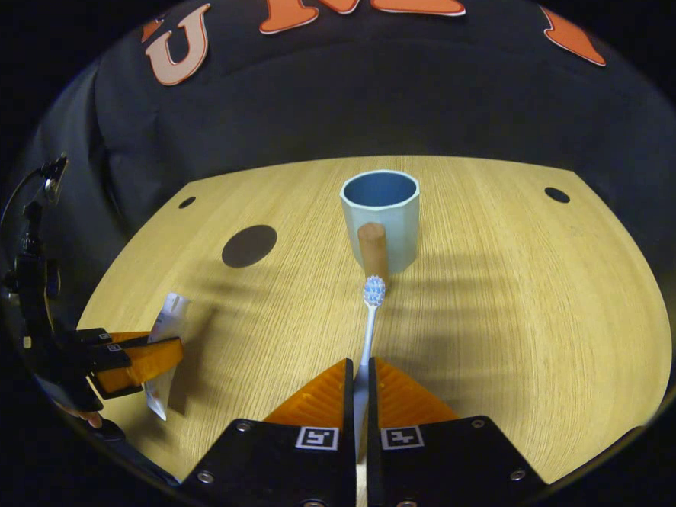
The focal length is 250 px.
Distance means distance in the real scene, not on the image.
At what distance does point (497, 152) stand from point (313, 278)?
1.600 ft

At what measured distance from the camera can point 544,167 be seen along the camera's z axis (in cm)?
38.2

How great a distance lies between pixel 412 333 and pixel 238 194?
0.514m

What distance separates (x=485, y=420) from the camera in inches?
2.29

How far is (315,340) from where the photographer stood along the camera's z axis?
24.8 cm

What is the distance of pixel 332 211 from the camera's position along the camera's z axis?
1.329 ft

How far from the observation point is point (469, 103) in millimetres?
330

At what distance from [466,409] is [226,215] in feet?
1.788

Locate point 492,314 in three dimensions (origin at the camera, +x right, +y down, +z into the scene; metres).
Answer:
(0.165, 0.074, 0.216)

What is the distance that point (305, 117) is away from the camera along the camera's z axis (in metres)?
0.462

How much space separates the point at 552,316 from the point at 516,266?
3.54 inches

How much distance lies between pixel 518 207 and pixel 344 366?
0.385 m

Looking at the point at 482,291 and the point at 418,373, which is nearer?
the point at 418,373

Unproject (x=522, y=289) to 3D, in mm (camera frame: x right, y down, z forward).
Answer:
(216, 47, 224)

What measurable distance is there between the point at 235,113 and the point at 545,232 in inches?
27.81

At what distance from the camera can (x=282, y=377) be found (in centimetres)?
22.1

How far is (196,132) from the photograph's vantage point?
538 mm

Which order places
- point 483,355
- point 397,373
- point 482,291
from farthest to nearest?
point 482,291, point 483,355, point 397,373

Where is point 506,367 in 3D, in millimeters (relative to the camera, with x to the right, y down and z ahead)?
(160, 125, 168)

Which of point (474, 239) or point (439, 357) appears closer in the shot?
point (439, 357)

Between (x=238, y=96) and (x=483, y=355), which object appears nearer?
(x=483, y=355)

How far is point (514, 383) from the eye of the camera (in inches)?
6.01

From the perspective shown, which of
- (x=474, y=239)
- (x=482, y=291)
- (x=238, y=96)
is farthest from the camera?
(x=238, y=96)
